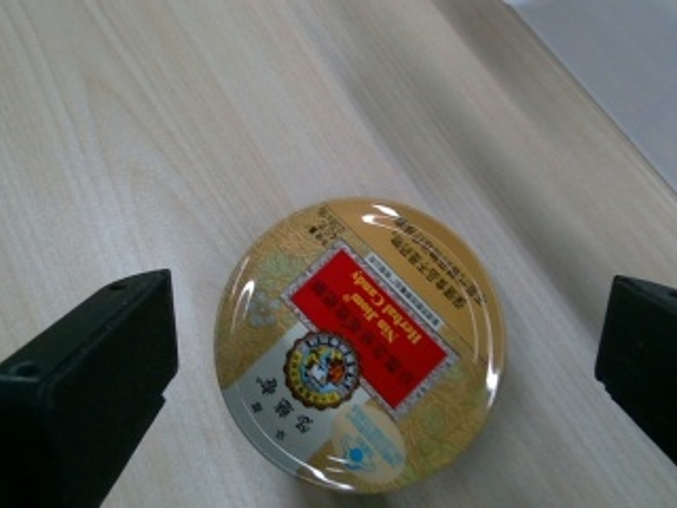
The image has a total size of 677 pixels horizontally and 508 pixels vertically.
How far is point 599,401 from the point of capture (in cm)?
12.5

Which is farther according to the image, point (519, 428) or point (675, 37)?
point (675, 37)

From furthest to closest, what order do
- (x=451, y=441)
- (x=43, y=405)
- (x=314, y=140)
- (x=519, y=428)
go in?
(x=314, y=140), (x=519, y=428), (x=451, y=441), (x=43, y=405)

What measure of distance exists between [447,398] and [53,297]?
0.119 metres

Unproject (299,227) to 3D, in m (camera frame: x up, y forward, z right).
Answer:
(0.007, 0.116, -0.010)

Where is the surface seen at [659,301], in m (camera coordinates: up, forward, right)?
(-0.008, 0.075, 0.052)

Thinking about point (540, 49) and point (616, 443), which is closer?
point (616, 443)

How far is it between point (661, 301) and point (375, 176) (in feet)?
0.283

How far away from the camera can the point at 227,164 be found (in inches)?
5.78

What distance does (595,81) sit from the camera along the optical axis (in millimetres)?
146

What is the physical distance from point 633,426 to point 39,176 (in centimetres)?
19.4

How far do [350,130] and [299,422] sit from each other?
89 millimetres

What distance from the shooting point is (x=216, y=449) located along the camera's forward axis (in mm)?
128

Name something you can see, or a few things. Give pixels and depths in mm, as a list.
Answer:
- round candy tin (362, 343): 109 mm

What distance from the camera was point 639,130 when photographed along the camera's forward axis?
141 mm

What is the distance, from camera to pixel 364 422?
0.105 m

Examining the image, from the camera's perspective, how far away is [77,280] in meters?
0.141

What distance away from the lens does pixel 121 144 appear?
15.0 cm
